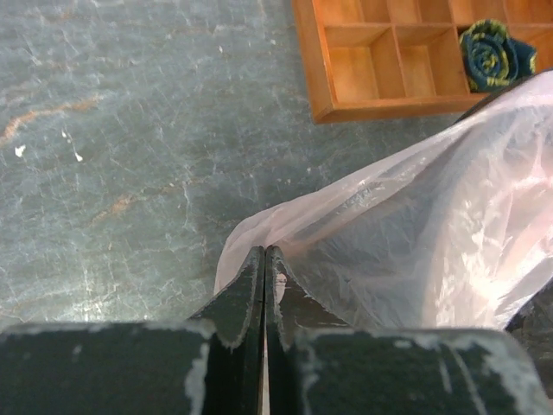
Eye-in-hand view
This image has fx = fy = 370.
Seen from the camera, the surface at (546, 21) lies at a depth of 48.5 cm.
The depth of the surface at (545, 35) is 48.8 cm.
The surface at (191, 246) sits 35.5 cm from the camera.
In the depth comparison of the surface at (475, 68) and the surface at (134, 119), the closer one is the surface at (134, 119).
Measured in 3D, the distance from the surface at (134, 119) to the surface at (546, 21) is 52.6 cm.
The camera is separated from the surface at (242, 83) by 38.9 cm.
